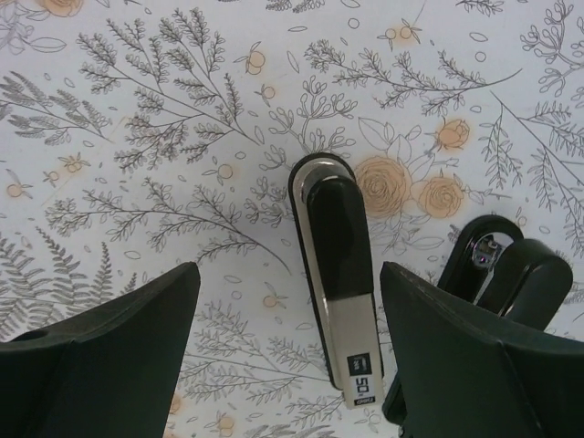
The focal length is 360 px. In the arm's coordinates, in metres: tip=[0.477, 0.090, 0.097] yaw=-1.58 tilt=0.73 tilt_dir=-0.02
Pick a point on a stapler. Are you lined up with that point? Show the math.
Stapler: at (325, 193)
Going straight down, the gripper lands at: (289, 234)
Error right in the picture ≈ 0.017 m
Error up in the picture ≈ 0.030 m
Picture right, in the arm's axes = (cos(yaw), sin(yaw)) = (cos(-1.58), sin(-1.58)) = (-0.009, -1.000)
Picture up, in the arm's axes = (-sin(yaw), cos(yaw)) = (1.000, -0.009)
Move = error right × picture right + error up × picture up = 0.017 × (-0.009, -1.000) + 0.030 × (1.000, -0.009) = (0.030, -0.017) m
Goal = tip + move = (0.477, 0.090) + (0.030, -0.017) = (0.507, 0.073) m
Length of the move = √(0.030² + (-0.017)²) = 0.034 m
Lined up (within 0.02 m)? 0.034 ≥ 0.02, so no
